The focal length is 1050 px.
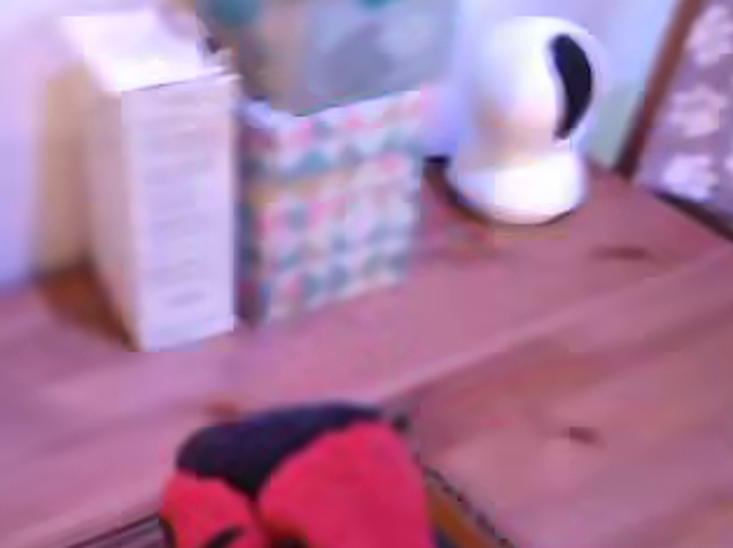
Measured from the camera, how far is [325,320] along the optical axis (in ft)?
1.876

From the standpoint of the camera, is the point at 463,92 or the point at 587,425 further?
the point at 463,92

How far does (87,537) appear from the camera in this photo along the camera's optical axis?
1.438 ft

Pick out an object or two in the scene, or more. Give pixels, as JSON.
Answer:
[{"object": "footbag", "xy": [306, 528]}]

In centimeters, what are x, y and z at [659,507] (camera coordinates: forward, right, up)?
(47.9, 13.0, -10.5)

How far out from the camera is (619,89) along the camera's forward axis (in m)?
0.769

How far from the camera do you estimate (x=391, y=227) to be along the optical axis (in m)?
0.572

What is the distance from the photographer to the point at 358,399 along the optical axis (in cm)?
52.1

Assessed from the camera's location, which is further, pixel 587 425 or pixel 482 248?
pixel 482 248

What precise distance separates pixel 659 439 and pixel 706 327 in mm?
101

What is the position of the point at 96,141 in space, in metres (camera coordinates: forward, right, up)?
(0.504, -0.130, 0.065)

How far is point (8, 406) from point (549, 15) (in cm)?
42.0

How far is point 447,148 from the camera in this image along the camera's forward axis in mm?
710

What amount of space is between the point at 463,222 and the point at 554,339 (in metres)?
0.118

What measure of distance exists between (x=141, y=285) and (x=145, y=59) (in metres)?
0.109

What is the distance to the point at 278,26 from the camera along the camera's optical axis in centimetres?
47.3

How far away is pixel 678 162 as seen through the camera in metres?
0.702
